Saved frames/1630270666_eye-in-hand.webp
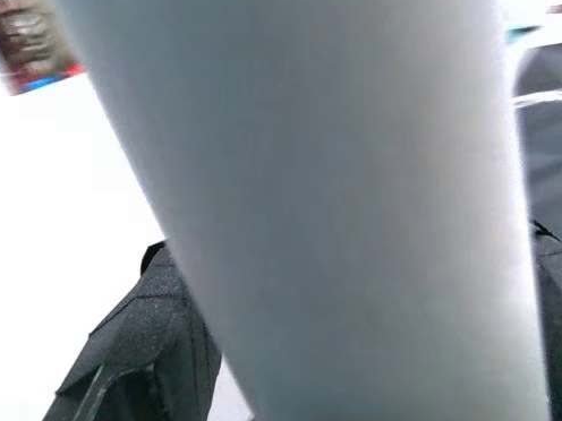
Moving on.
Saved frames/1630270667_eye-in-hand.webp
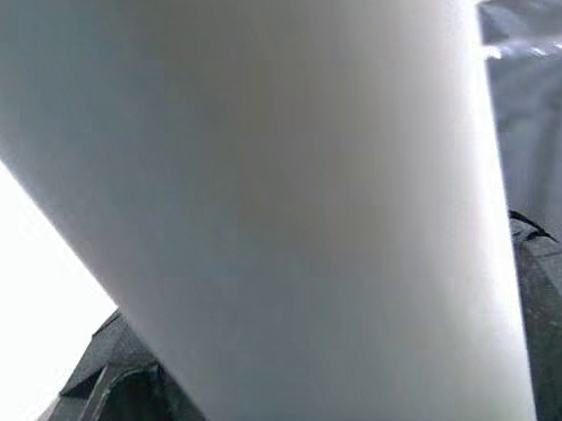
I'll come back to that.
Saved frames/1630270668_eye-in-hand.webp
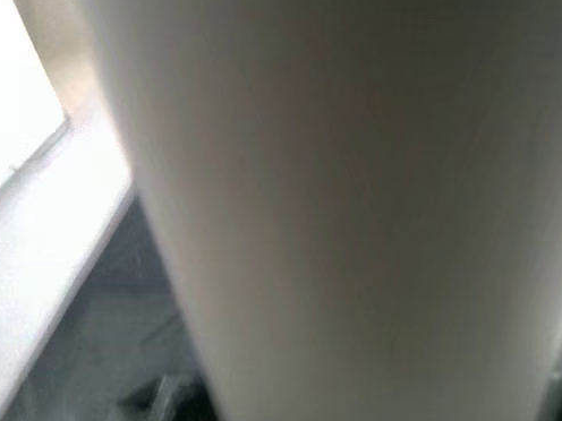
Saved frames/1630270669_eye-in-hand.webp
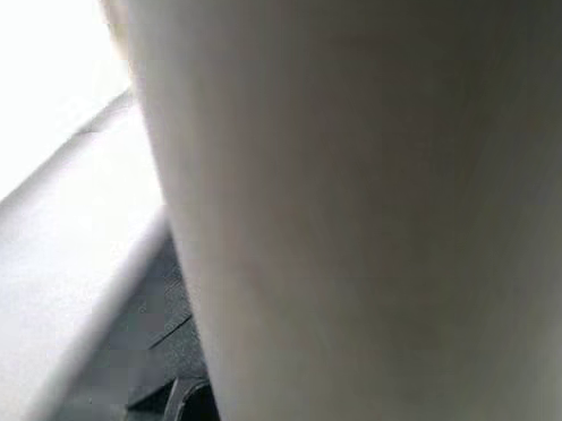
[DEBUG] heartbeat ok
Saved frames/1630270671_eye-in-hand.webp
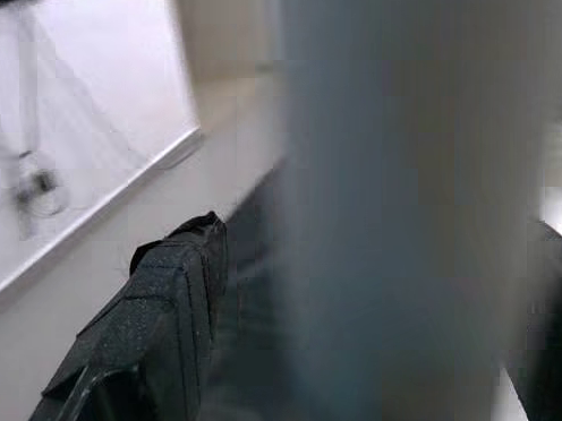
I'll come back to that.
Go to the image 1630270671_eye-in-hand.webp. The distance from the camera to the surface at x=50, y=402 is 62 millimeters.
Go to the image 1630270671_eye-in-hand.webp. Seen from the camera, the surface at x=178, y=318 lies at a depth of 75 millimeters.
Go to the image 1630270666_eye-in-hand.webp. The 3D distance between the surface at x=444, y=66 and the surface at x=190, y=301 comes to 49 millimeters.
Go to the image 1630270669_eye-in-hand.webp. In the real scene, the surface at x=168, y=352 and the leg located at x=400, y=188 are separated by 45 millimeters, point to point.
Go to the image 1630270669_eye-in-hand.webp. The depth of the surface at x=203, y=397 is 65 millimeters.
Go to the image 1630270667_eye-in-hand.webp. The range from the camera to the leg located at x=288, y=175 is 43 millimeters.
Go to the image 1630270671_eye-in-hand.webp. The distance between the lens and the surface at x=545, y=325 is 72 millimeters.
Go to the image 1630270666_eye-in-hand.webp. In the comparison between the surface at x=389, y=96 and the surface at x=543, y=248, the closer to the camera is the surface at x=389, y=96.
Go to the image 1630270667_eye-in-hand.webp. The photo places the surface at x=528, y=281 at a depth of 68 millimeters.
